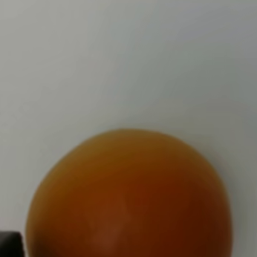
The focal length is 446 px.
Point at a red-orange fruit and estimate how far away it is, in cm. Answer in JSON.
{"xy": [129, 218], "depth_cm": 11.8}
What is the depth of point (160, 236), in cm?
11.9
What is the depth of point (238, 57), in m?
0.164
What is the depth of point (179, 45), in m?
0.161
